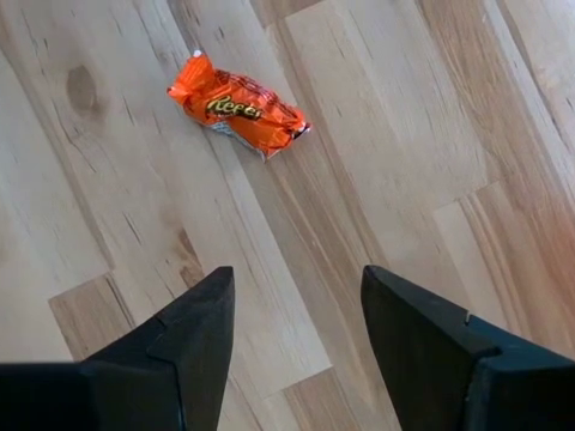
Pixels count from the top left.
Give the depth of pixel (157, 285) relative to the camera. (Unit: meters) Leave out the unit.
0.216
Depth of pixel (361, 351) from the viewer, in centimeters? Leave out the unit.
22.3
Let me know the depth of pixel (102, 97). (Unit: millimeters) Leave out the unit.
217
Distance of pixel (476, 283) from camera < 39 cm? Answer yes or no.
Yes
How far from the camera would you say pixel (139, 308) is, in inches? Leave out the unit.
8.5
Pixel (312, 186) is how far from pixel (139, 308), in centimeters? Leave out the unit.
12.0
